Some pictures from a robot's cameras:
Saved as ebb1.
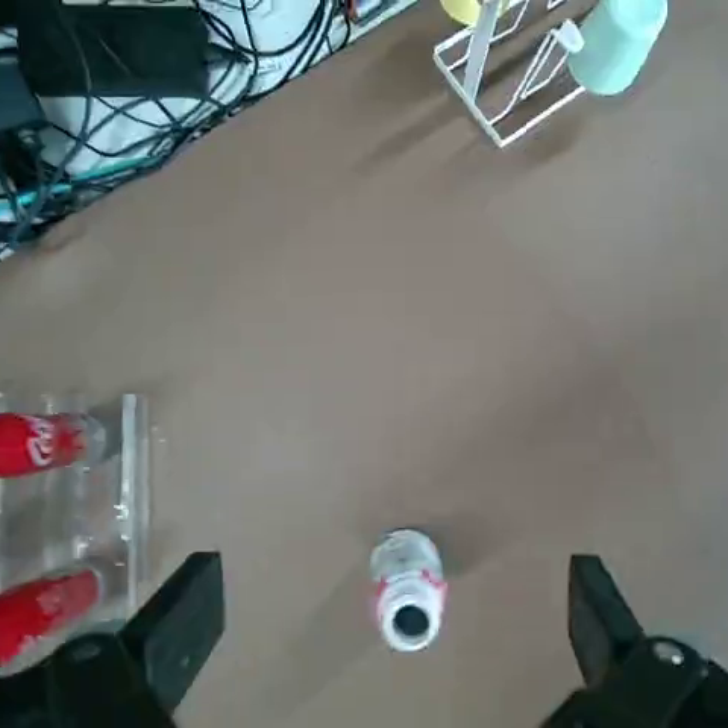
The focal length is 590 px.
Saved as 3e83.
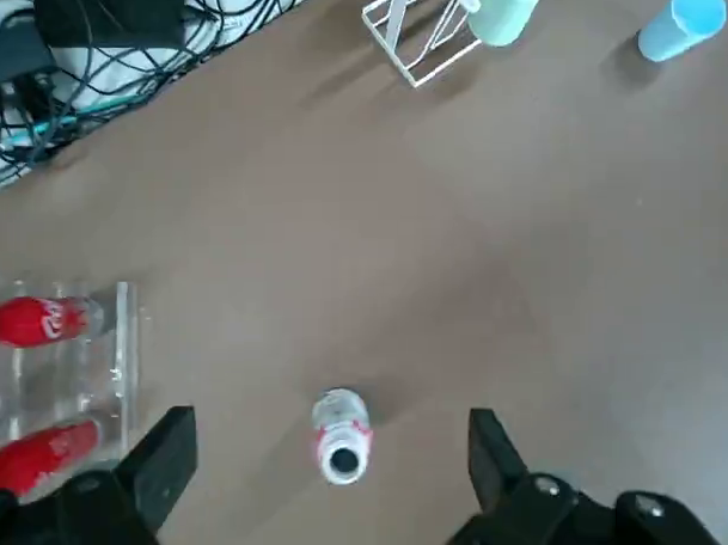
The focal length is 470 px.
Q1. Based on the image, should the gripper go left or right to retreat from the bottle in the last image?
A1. Right

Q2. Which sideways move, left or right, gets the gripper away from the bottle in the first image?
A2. Right

